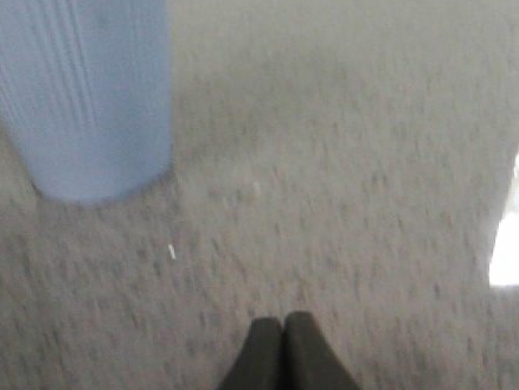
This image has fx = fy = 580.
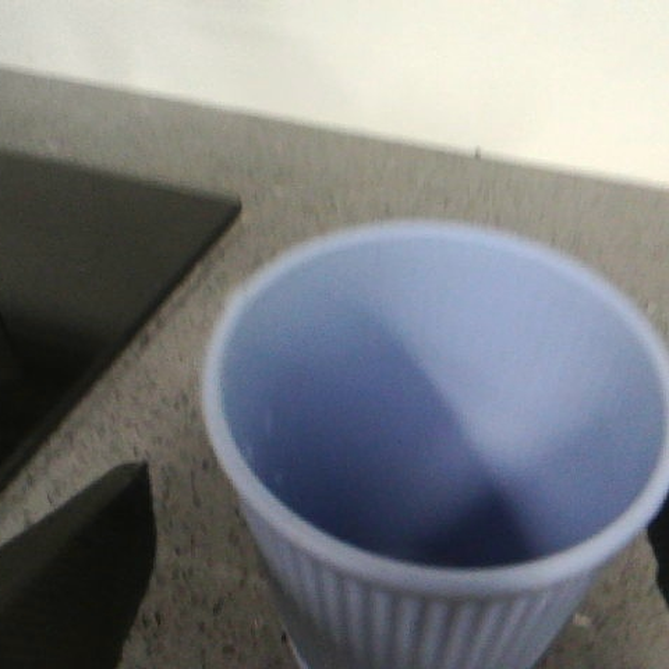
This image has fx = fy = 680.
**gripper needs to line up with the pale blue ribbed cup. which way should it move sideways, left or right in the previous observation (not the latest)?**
left

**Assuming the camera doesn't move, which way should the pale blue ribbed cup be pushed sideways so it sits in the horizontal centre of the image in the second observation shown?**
left

